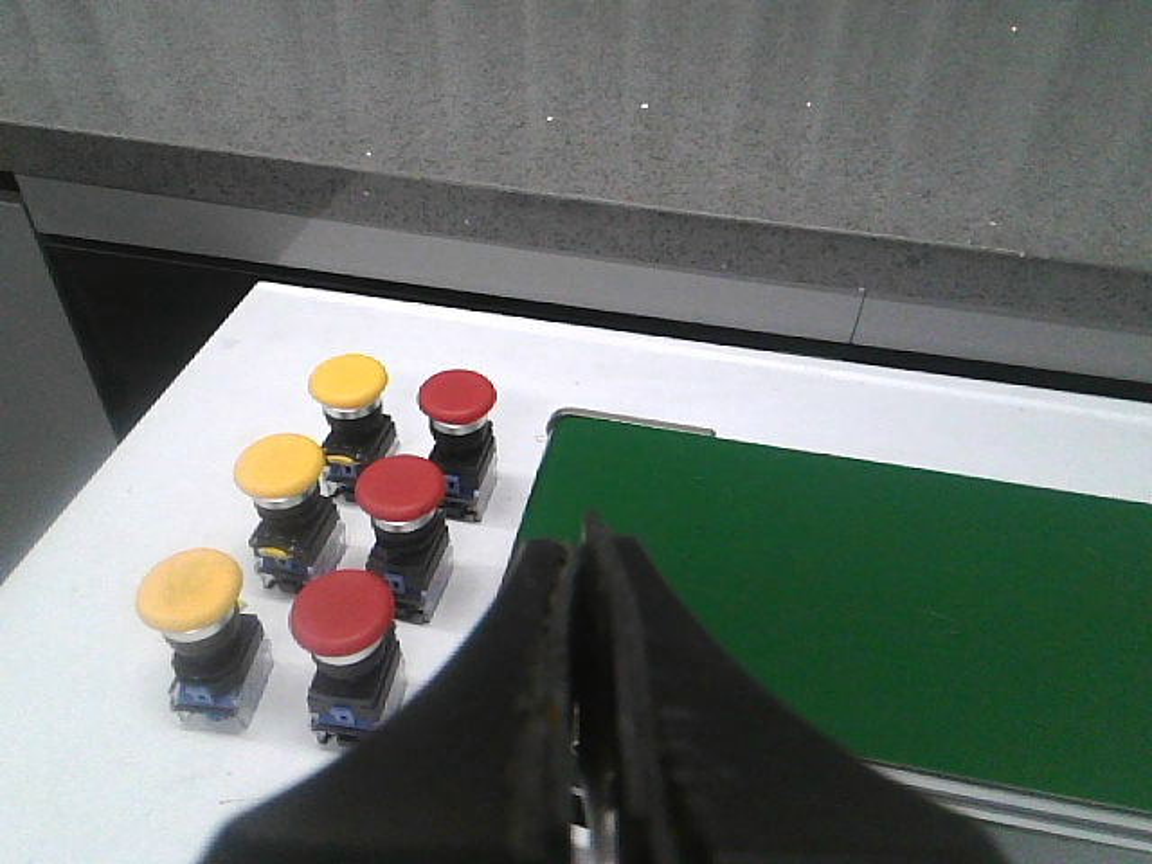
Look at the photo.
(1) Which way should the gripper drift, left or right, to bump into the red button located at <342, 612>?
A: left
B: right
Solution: A
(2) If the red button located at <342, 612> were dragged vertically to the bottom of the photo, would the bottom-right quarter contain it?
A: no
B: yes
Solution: A
